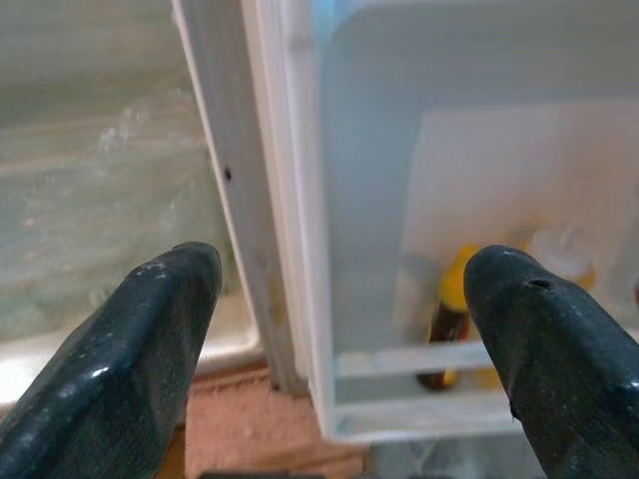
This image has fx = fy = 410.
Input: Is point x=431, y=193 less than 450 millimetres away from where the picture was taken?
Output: yes
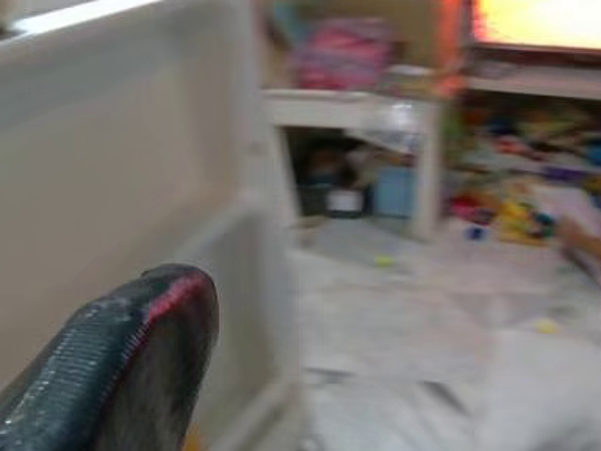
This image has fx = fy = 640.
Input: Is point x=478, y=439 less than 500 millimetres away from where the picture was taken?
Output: no
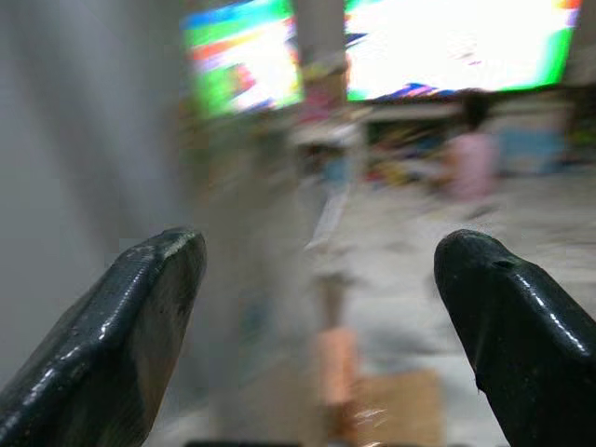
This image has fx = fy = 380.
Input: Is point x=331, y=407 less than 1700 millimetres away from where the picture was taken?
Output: yes
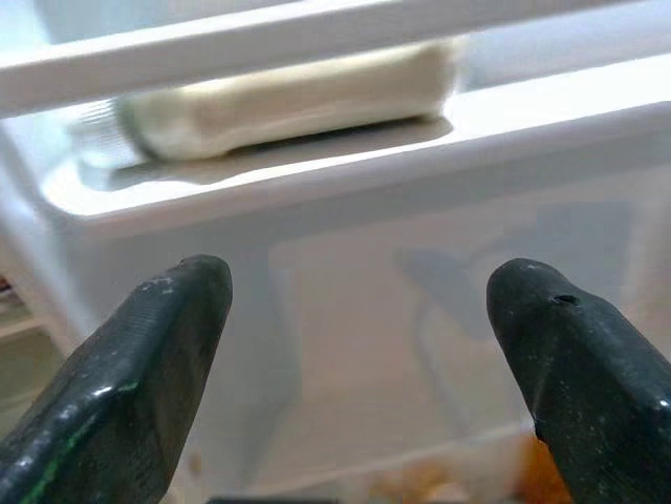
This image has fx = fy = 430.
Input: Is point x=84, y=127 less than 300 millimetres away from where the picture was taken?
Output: yes
